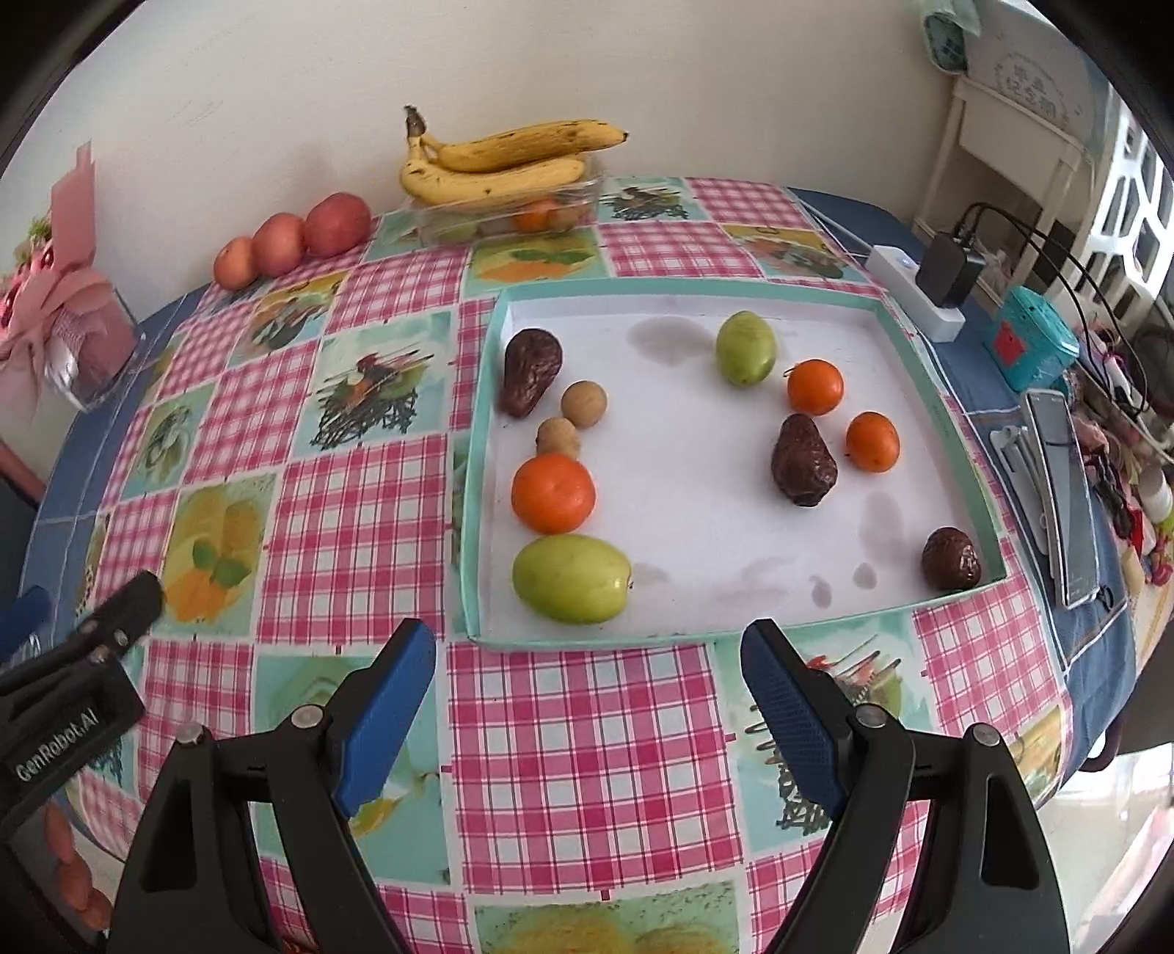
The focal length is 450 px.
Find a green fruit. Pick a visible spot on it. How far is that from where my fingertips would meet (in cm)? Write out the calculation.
Where the fingertips would meet: pixel (588, 628), depth ≈ 12.9 cm
Green fruit: pixel (572, 577), depth ≈ 18.1 cm
Ahead = object depth - fingertip depth = 18.1 - 12.9 = 5.2 cm
Right of the fingertips ≈ -0.6 cm
Down from the fingertips ≈ -0.7 cm
Distance = √(ahead² + right² + down²) = √(5.2² + (-0.6)² + (-0.7)²) = 5.3 cm
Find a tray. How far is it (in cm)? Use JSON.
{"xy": [719, 551], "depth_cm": 21.6}
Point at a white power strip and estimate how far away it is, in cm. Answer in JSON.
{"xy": [890, 266], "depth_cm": 31.5}
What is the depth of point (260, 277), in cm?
40.4
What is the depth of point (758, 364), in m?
0.237
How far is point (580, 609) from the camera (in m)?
0.181
